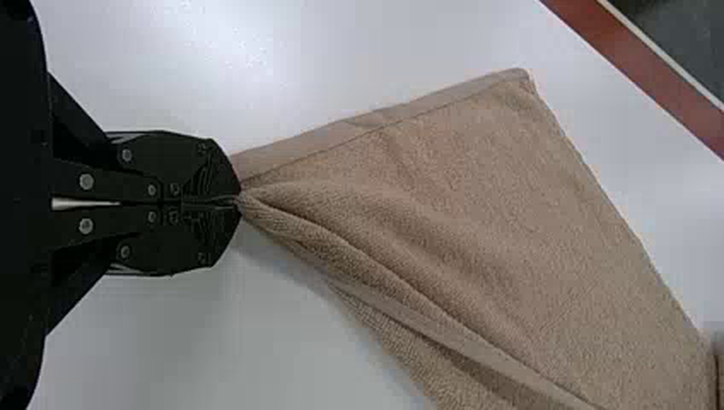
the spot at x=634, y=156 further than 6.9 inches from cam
yes
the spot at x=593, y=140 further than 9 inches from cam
yes
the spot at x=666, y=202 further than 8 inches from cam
yes
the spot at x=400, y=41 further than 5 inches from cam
yes
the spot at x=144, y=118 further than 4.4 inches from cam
yes
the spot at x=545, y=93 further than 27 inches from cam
no
